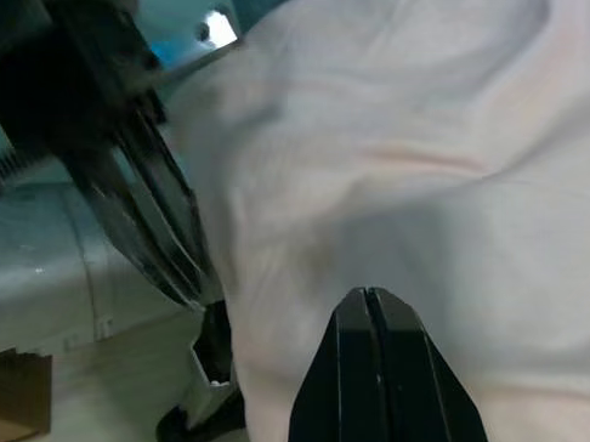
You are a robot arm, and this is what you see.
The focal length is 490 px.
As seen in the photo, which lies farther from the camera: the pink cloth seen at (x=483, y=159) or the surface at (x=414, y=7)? surface at (x=414, y=7)
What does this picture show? A large piece of pale, wrinkled cloth fills much of the view, with black gripper fingers at the bottom and dark mechanical parts on the left.
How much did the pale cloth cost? Can't tell from the photo.
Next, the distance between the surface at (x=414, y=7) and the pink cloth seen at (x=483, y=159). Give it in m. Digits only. 0.106
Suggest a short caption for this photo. A dark gripper close to a pale, creased cloth.
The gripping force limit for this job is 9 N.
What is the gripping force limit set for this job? 9 N
